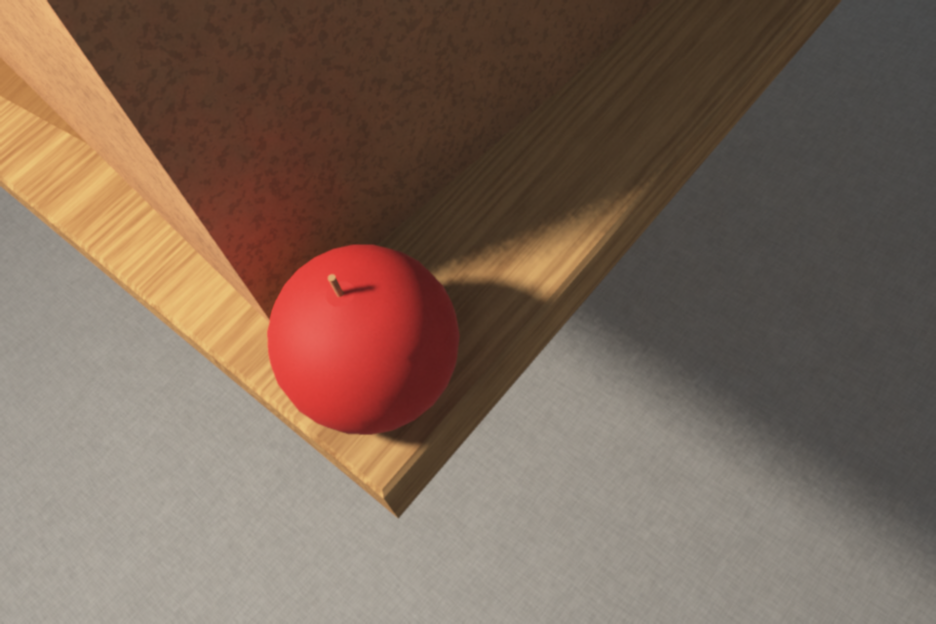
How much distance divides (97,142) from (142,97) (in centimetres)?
15.6

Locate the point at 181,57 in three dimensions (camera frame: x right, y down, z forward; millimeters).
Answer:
(-83, -74, 255)

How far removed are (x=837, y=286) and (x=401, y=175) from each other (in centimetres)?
84.6

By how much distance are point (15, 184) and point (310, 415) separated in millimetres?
230

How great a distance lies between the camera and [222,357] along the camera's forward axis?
361 mm

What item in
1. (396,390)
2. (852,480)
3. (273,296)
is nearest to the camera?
(396,390)

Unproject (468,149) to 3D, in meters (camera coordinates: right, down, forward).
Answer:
(0.000, -0.071, 0.384)

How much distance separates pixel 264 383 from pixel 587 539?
26.61 inches

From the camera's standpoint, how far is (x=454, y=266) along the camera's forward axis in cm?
36.6

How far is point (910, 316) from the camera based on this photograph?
102.9cm

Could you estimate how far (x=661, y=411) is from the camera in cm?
101.6

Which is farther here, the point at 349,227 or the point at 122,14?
the point at 349,227

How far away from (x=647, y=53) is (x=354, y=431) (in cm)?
22.8

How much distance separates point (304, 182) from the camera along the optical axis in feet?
1.06

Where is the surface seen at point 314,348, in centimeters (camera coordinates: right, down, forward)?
(-5.0, 1.2, 28.7)

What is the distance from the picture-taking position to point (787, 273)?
42.58 inches

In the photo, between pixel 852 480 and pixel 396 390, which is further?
pixel 852 480

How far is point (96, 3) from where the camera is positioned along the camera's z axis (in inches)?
8.98

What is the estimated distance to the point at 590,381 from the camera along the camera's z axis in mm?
1049

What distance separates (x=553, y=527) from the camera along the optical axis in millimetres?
968

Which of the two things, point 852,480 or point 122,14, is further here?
point 852,480

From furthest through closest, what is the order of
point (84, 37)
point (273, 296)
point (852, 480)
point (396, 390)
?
1. point (852, 480)
2. point (273, 296)
3. point (396, 390)
4. point (84, 37)

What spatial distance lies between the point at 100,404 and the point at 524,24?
0.95m
